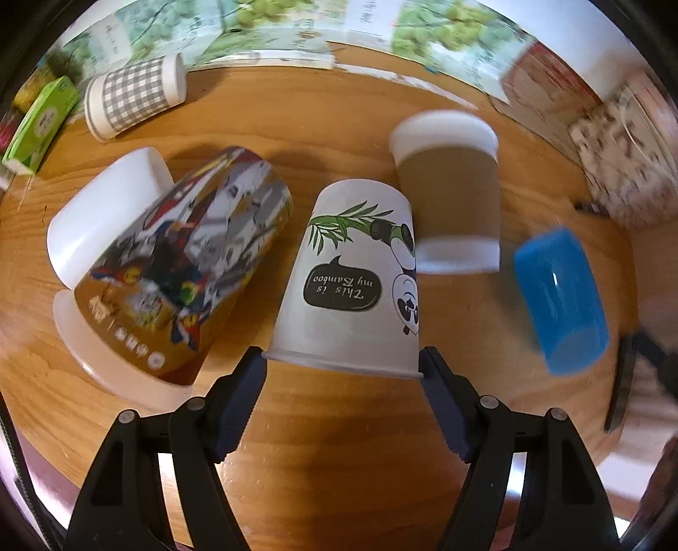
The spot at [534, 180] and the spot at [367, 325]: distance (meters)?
~0.260 meters.
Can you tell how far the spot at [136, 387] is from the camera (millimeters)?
~122 millimeters.
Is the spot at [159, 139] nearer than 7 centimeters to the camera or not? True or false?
False.
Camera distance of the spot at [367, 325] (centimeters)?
~8.7 centimeters.
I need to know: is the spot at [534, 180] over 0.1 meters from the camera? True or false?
True.
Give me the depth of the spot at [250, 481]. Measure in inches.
~4.9 inches.
